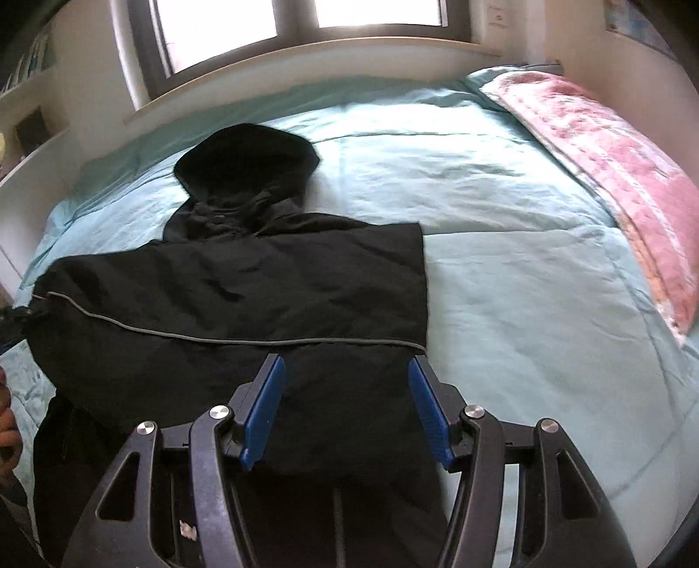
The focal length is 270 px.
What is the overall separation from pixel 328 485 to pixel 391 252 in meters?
0.20

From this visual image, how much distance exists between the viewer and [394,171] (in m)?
0.40

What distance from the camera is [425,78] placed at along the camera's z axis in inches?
24.27

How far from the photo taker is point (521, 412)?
0.538 feet

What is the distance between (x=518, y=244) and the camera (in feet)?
0.89

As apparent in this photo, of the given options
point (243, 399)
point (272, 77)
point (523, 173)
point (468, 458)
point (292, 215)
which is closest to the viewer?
point (468, 458)

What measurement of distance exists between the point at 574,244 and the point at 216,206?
19.84 inches

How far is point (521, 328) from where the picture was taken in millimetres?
209

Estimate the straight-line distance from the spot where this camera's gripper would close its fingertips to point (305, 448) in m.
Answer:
0.07

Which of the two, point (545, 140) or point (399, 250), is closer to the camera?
point (399, 250)

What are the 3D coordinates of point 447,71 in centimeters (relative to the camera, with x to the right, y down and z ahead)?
(30.8, -69.1, 58.6)

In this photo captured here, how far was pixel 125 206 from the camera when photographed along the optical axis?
46.4 centimetres

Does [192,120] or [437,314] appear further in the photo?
[192,120]

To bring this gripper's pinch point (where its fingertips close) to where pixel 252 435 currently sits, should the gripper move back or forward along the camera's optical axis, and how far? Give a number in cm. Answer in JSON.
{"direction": "back", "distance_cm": 5.8}

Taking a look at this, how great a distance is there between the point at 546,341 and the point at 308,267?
0.753 feet

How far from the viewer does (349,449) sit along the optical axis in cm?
14.6

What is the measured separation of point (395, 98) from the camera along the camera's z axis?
1.929ft

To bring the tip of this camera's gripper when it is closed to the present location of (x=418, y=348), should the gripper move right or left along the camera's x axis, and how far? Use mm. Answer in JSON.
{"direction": "right", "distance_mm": 50}

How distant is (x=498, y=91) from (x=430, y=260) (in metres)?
0.58

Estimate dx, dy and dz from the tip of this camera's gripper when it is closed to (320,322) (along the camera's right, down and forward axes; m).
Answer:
(-0.022, -0.014, 0.072)

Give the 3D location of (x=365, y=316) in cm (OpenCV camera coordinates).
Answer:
(1.3, 1.8, 20.5)

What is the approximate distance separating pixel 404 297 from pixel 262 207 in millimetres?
224

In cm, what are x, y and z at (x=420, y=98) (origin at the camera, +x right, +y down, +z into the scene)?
(19.7, -52.7, 57.4)

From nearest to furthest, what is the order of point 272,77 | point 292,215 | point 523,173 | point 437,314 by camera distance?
point 437,314 < point 292,215 < point 523,173 < point 272,77

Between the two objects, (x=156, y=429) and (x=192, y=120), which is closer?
(x=156, y=429)

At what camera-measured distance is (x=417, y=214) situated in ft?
1.04

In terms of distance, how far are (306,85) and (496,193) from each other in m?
0.65
